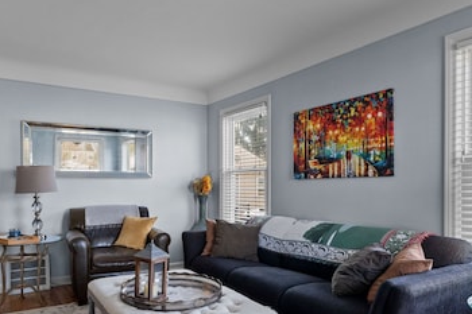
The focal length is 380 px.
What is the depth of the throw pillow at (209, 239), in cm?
382.8
